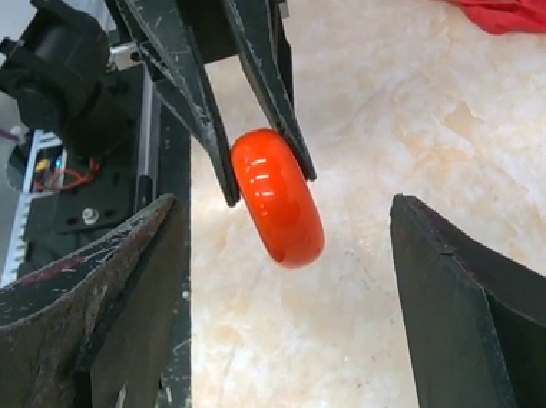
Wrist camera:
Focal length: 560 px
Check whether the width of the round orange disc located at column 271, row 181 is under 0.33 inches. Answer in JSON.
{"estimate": false}

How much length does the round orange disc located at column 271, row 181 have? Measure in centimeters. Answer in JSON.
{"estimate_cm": 4.7}

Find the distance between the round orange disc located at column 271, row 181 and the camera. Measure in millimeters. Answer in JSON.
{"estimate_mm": 174}

